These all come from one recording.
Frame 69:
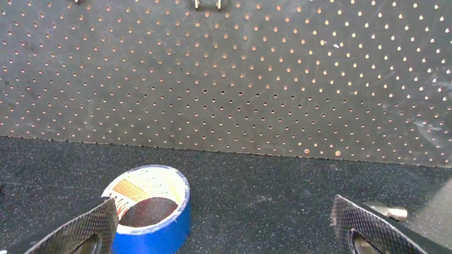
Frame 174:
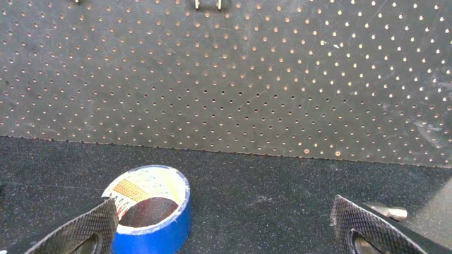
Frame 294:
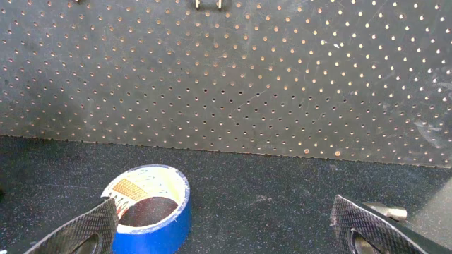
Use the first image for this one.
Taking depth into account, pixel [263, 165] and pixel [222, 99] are 12.0 centimetres apart.
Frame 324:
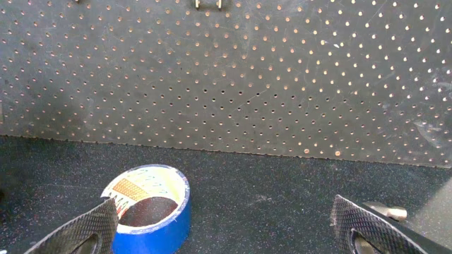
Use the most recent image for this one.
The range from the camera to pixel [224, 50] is 31.6 centimetres.
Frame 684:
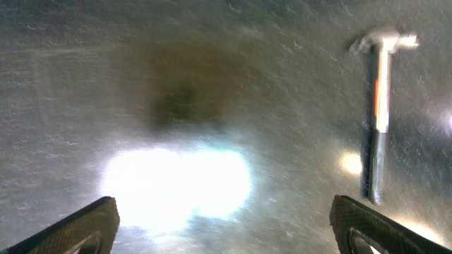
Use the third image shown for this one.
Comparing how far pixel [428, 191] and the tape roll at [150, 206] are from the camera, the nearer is the tape roll at [150, 206].
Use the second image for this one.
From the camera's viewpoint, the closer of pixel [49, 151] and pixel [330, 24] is pixel [330, 24].
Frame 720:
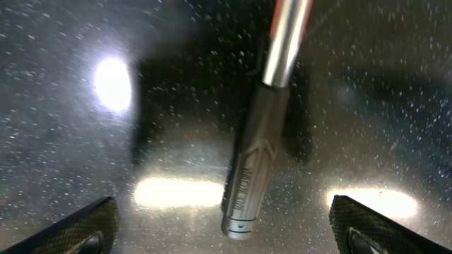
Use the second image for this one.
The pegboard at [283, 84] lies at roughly 33.4 centimetres from the camera.
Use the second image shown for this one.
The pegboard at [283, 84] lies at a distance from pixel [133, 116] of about 23.5 centimetres.
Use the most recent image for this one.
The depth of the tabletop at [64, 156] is 10.6 centimetres.
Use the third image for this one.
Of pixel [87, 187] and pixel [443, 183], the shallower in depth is pixel [87, 187].
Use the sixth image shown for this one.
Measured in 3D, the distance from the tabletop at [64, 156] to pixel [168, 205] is 5.5 centimetres.
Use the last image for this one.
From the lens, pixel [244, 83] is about 9.3 centimetres away.
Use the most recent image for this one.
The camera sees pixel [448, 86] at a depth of 9.5 centimetres.
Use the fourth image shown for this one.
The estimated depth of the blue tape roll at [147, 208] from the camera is 27.9 centimetres.
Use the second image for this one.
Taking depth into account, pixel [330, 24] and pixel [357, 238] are 29.3 centimetres apart.
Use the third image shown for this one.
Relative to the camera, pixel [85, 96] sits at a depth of 35.4 centimetres.
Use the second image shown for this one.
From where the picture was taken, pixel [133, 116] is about 36.5 centimetres away.
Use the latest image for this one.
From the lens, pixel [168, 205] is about 12.2 centimetres away.
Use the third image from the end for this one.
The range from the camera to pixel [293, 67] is 32.2 centimetres.
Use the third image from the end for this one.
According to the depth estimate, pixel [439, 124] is 35.1 centimetres from the camera.
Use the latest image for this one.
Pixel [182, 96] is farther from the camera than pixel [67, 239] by 2.8 centimetres.
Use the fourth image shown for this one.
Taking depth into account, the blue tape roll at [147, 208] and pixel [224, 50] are 22.7 centimetres apart.
